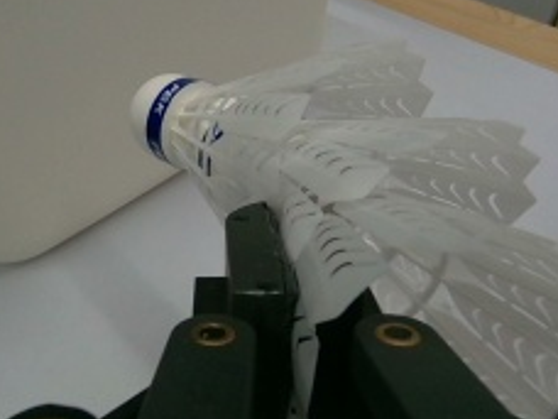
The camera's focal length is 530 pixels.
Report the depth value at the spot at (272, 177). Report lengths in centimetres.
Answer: 12.5
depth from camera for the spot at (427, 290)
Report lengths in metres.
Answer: 0.115
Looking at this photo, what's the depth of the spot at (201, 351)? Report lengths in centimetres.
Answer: 6.7
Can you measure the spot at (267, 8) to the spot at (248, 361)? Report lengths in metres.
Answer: 0.241
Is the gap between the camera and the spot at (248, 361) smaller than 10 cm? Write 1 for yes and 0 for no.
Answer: 1
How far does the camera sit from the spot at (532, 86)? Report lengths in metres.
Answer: 0.360
